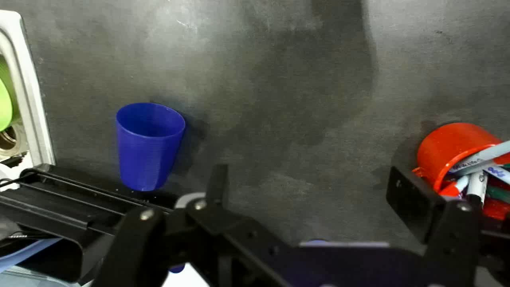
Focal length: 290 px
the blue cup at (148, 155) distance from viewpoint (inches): 14.4
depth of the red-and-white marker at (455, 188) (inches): 11.3
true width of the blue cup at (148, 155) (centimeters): 7.5
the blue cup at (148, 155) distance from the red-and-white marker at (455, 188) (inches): 13.4
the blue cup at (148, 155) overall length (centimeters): 12.2
